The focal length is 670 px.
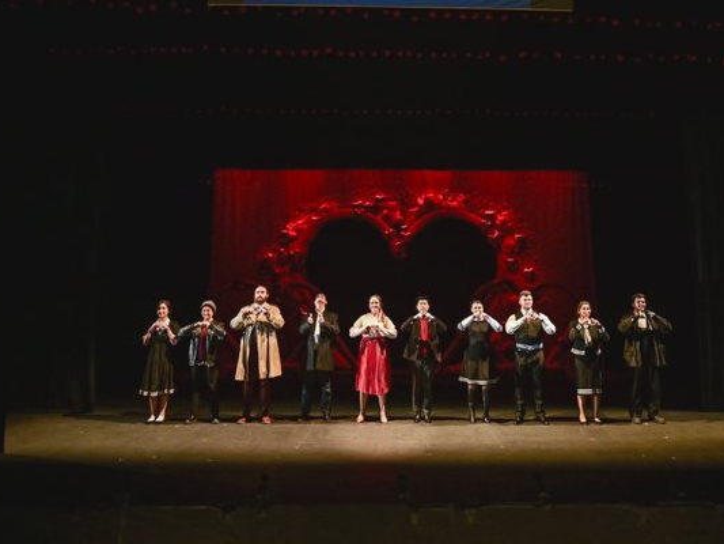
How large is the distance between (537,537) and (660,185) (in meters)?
6.72

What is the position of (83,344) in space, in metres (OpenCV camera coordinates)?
(-3.13, 0.82, 7.81)

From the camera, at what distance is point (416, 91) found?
24.2 ft

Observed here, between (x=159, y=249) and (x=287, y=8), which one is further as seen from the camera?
(x=159, y=249)

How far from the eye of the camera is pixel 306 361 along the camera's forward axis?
7.26 metres

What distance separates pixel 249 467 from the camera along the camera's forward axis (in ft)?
15.7

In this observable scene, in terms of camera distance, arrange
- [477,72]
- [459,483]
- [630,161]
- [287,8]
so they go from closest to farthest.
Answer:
[459,483]
[287,8]
[477,72]
[630,161]

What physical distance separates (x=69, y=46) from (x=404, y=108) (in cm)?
343

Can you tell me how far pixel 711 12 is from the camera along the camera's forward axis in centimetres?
556

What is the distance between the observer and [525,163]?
8.78 metres

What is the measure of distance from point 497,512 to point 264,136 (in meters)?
6.26

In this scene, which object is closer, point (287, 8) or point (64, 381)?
point (287, 8)

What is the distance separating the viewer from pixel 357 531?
11.0 ft

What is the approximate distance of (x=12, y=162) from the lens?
684 centimetres

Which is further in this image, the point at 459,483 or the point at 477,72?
the point at 477,72

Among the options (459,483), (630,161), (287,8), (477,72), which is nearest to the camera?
(459,483)

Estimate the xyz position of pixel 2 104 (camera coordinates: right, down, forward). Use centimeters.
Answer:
(-320, -150, 624)

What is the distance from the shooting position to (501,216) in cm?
938

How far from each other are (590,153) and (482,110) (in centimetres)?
198

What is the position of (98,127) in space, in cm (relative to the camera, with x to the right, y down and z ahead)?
(-304, -168, 801)

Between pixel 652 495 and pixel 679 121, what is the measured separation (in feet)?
17.7

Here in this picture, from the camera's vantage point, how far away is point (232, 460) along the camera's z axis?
5.03 meters

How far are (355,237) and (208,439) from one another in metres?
4.45
